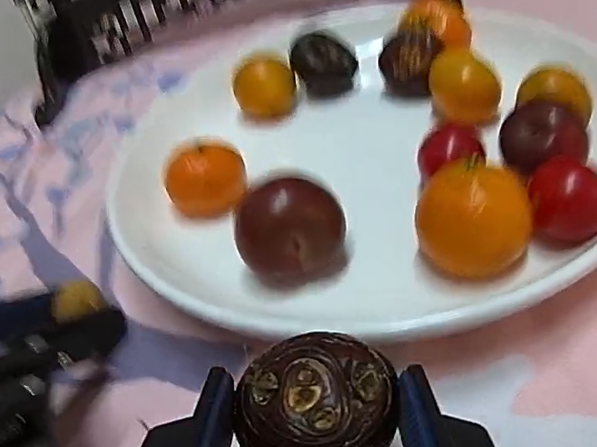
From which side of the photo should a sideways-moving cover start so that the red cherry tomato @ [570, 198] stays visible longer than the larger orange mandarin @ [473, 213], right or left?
Left
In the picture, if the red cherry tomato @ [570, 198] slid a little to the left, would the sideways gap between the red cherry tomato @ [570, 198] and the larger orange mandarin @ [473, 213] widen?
No
